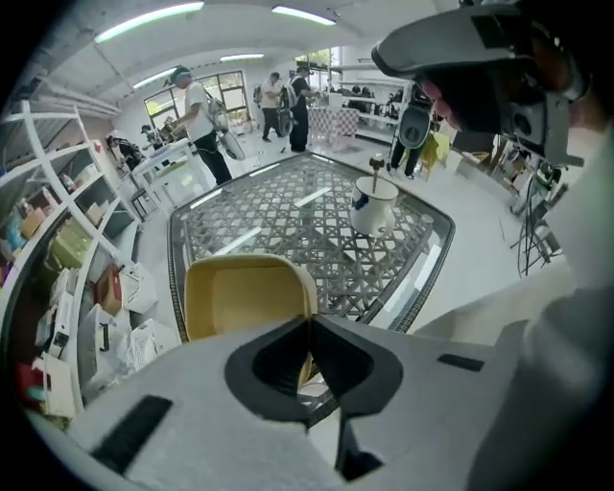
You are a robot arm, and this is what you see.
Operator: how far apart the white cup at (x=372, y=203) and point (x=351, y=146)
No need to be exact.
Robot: Roughly 324cm
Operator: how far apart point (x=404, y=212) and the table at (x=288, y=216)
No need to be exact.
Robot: Roughly 29cm
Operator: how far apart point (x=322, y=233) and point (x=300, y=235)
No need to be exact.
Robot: Roughly 5cm
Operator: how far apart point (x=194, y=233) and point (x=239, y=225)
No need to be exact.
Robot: Roughly 13cm
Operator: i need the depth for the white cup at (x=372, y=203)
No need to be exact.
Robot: Roughly 21cm
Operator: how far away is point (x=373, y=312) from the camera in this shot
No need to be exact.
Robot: Roughly 20cm
